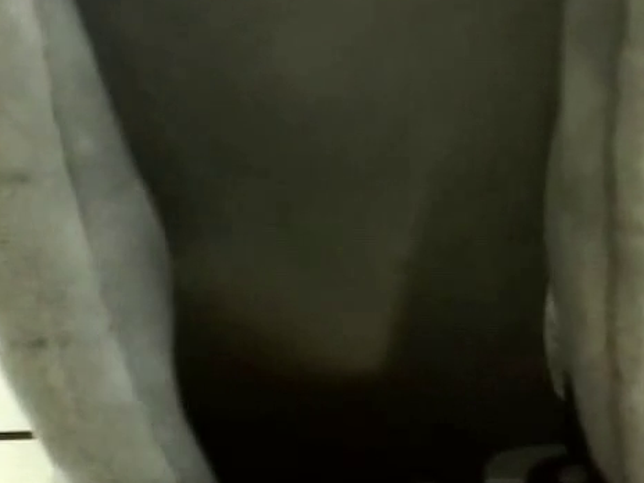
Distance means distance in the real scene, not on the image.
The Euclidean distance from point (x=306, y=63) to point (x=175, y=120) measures 1.8 cm.
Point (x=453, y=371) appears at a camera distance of 14.1 cm.
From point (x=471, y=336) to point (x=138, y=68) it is 5.5 cm.
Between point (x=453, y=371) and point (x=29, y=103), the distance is 6.6 cm.
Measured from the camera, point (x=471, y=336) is 13.7 cm away.
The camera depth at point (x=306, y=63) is 12.5 cm.
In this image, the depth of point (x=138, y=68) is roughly 12.9 cm.
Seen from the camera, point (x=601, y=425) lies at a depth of 11.4 cm.
